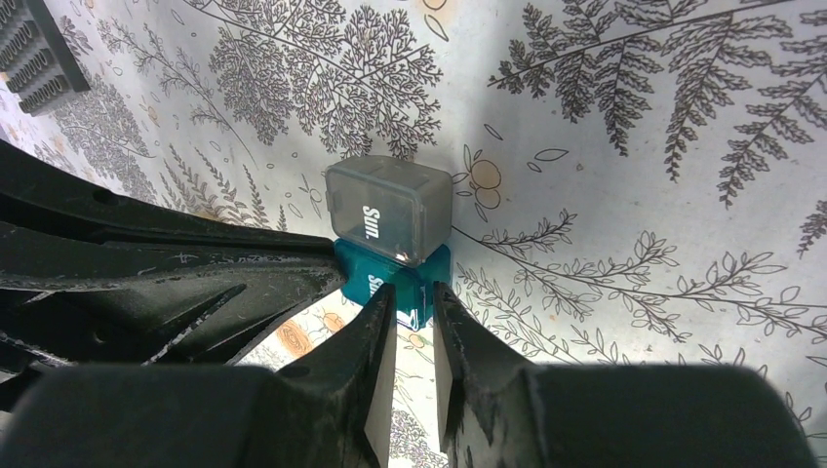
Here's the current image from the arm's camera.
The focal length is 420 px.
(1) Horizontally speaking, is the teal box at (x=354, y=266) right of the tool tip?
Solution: No.
